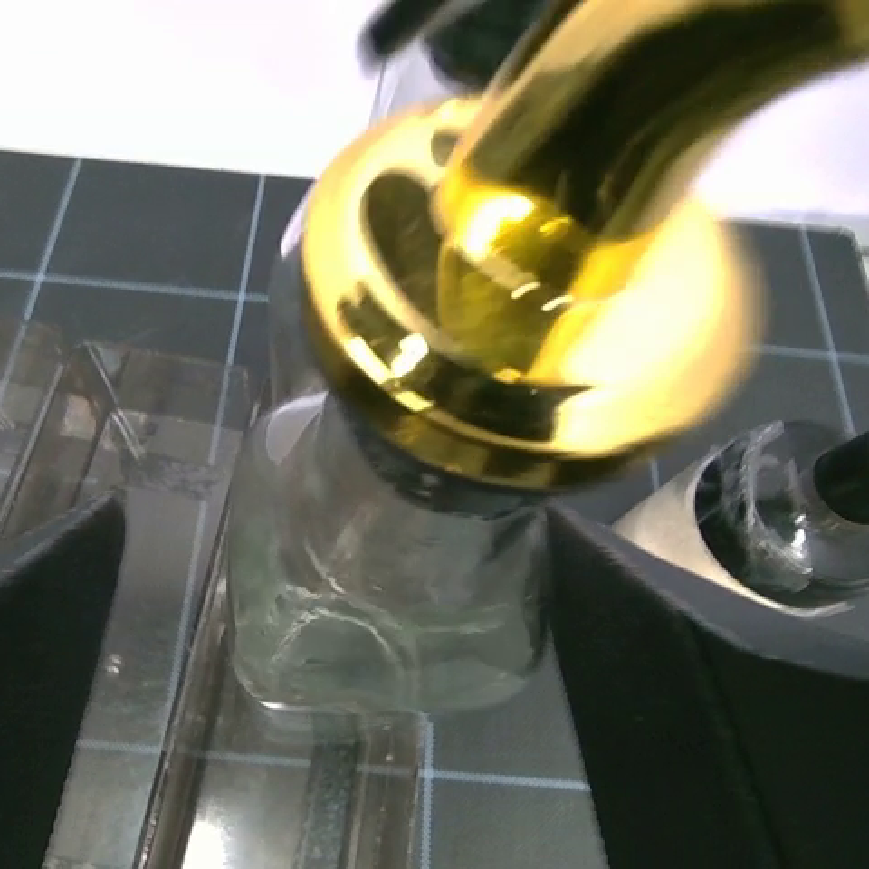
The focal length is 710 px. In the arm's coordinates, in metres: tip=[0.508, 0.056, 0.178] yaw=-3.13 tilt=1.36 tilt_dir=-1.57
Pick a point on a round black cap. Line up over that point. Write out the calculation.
Round black cap: at (866, 478)
Spot straight below the gripper: (313, 659)
Offset right in the picture: about 0.146 m
Offset up in the picture: about 0.025 m
Picture right, in the arm's axes = (cos(yaw), sin(yaw)) = (cos(-3.13), sin(-3.13)) = (-1.000, -0.012)
Picture up, in the arm's axes = (-sin(yaw), cos(yaw)) = (0.012, -1.000)
Move = offset right * picture right + offset up * picture up = 0.146 * (-1.000, -0.012) + 0.025 * (0.012, -1.000) = (-0.146, -0.027) m
Target = tip + move = (0.508, 0.056) + (-0.146, -0.027) = (0.362, 0.029) m
Length of the move = sqrt((-0.146)^2 + (-0.027)^2) = 0.148 m
Lined up to begin with (within 0.02 m)? 0.148 >= 0.02, so no
